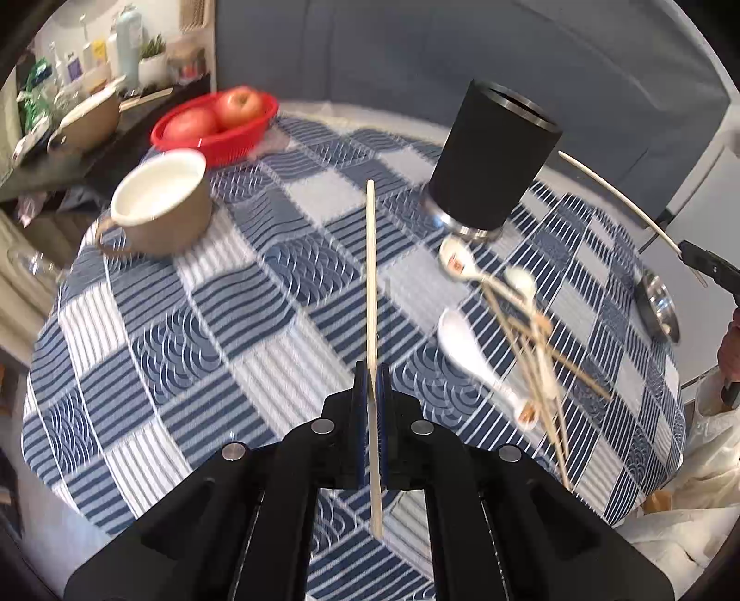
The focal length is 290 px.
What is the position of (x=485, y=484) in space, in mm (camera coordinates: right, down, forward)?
(33, 52, 64)

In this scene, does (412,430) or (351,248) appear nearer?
(412,430)

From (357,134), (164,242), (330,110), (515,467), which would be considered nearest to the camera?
(515,467)

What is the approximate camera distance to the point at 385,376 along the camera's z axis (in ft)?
0.354

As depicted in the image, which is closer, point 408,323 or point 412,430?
point 412,430

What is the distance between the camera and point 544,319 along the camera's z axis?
0.261 metres

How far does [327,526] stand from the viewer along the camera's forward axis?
146 millimetres

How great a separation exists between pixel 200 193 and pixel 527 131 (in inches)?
11.40

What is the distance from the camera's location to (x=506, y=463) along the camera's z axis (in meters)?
0.061

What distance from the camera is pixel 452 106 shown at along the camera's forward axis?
0.418m

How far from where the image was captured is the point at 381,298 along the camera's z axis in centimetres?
24.6

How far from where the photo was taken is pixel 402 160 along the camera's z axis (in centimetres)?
37.1

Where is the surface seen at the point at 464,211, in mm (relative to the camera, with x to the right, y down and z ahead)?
(104, -97, 288)

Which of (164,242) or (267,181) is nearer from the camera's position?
(164,242)

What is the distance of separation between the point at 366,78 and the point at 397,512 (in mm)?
588

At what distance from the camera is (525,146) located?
0.204m

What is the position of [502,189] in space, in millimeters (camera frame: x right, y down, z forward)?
(136, -113, 251)

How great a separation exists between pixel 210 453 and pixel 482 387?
0.718 feet

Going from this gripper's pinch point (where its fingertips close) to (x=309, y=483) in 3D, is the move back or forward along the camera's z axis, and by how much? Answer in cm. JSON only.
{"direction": "back", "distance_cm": 7.2}

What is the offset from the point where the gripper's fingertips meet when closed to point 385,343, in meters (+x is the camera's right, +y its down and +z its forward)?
(0.013, -0.001, 0.094)

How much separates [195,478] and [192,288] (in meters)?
0.200

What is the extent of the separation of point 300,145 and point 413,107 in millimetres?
241

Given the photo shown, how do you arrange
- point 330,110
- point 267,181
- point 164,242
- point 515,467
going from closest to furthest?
point 515,467 → point 164,242 → point 267,181 → point 330,110

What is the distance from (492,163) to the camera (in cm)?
23.1

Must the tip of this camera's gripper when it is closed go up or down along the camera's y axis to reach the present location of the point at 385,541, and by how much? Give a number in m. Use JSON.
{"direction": "down", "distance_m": 0.132}

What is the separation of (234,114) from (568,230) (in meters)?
0.535

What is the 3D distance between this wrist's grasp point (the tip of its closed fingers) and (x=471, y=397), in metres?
0.127
